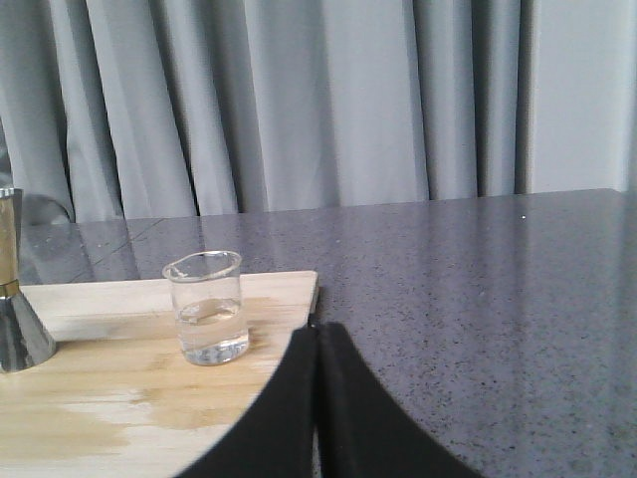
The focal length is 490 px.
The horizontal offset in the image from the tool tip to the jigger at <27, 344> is eight inches to the left.
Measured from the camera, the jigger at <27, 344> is thirteen inches away.
